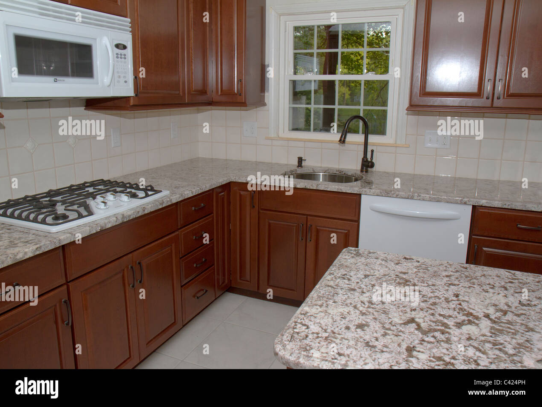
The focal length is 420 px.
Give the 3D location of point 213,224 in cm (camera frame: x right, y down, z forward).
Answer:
(-38, 13, 271)

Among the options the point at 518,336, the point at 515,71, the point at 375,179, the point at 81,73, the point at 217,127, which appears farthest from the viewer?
the point at 217,127

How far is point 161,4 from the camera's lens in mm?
2362

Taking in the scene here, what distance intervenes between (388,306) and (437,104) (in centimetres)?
180

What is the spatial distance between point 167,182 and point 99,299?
0.92 m

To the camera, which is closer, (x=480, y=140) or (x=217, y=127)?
(x=480, y=140)

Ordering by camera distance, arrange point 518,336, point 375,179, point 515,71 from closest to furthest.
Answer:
point 518,336, point 515,71, point 375,179

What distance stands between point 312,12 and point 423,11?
890 millimetres

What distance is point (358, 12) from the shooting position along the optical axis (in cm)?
291

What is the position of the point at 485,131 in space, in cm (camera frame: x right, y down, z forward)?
(140, -47, 272)

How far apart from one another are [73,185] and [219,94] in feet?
4.01

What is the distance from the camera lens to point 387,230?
2.50 m

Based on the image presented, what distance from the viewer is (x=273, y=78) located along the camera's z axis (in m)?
3.22

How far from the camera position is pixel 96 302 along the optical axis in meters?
1.80

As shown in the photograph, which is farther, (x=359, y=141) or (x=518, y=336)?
(x=359, y=141)

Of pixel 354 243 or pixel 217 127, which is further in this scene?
pixel 217 127

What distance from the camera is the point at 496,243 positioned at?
2279mm

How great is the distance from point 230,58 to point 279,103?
541 mm

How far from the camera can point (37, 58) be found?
168cm

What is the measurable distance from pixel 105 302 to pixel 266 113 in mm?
1961

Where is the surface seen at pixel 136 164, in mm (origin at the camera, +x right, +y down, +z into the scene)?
(-918, -265, 2831)

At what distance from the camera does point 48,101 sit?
214cm

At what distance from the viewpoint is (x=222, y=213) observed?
2.80 m
